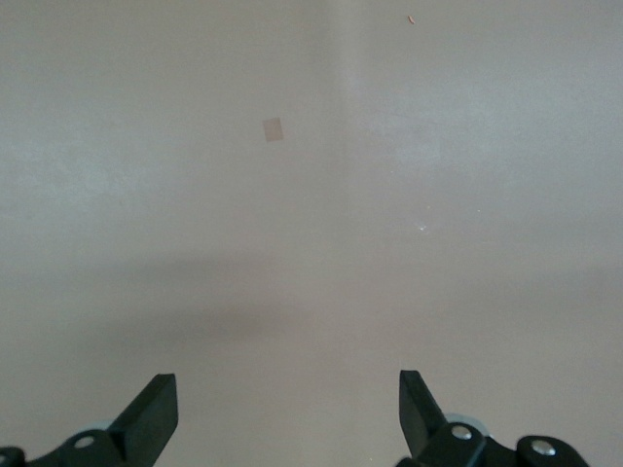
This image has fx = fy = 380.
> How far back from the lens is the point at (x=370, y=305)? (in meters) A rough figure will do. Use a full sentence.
Relative to the camera, the point at (x=370, y=305) sits at a depth of 0.54 m.
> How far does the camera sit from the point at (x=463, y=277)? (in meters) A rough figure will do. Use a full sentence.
The distance between the camera and the point at (x=463, y=277) comes out to 0.53 m.
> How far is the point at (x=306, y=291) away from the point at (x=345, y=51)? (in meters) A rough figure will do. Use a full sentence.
As the crow flies, the point at (x=306, y=291) to the point at (x=345, y=51) is 0.33 m.
